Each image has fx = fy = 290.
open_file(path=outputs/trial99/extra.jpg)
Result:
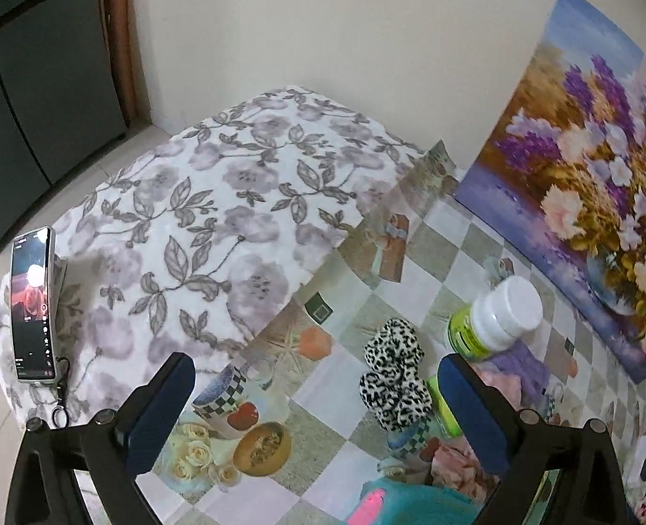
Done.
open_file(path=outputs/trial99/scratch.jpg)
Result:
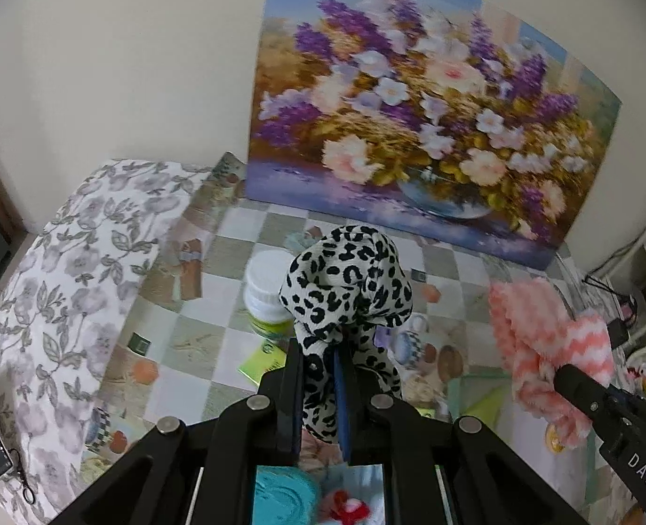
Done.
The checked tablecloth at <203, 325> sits 31.3 centimeters from the camera.
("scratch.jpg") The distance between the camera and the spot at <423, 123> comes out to 35.1 centimeters.
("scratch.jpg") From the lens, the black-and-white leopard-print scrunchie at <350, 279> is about 11.1 centimeters away.
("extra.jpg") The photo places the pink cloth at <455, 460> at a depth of 19.8 centimeters.
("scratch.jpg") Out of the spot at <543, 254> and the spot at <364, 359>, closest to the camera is the spot at <364, 359>.
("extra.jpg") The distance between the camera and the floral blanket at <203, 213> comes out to 31.5 centimeters.
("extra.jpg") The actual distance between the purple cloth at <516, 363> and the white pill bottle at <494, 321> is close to 10.4 centimeters.
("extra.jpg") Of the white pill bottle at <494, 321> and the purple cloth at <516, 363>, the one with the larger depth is the purple cloth.
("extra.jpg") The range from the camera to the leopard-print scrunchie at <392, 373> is 22.7 centimeters.
